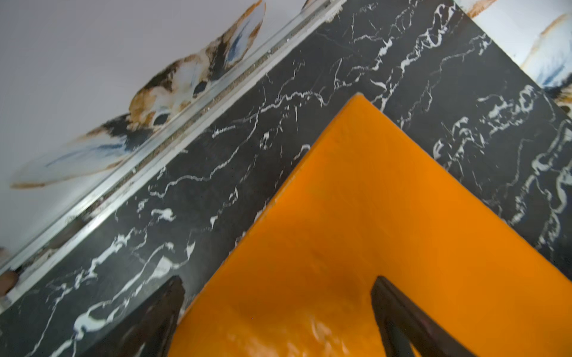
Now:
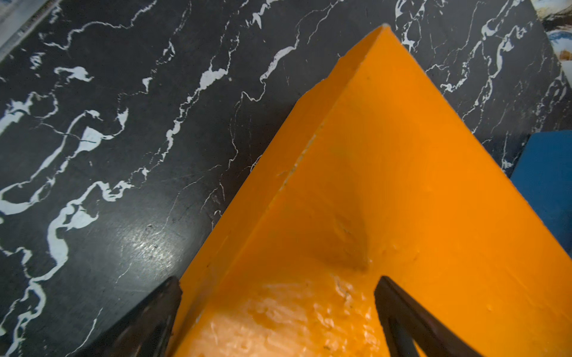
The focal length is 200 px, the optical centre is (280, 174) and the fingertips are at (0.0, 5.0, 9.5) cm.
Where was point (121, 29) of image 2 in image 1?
[202, 181]
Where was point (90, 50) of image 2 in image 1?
[177, 197]
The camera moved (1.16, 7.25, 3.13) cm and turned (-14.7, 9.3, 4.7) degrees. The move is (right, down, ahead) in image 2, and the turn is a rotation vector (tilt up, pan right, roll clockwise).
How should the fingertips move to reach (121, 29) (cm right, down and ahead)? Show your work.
In image 1: (202, 181)
Lens distortion: small, but non-square pixels can throw off triangulation
Estimated depth: about 16.2 cm
Right of the camera: about -12.8 cm
Down from the camera: about -11.0 cm
From the fingertips = (right, down, depth) - fingertips = (-12.8, -11.0, 16.2) - (0.0, 5.0, 9.5) = (-12.8, -16.0, 6.7) cm
Is that point where the fingertips would close? no
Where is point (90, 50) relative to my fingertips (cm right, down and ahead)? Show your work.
In image 1: (177, 197)
Lens distortion: small, but non-square pixels can throw off triangulation
Estimated depth: about 15.7 cm
Right of the camera: about -15.0 cm
Down from the camera: about -9.1 cm
From the fingertips = (right, down, depth) - fingertips = (-15.0, -9.1, 15.7) - (0.0, 5.0, 9.5) = (-15.0, -14.1, 6.2) cm
Is that point where the fingertips would close? no
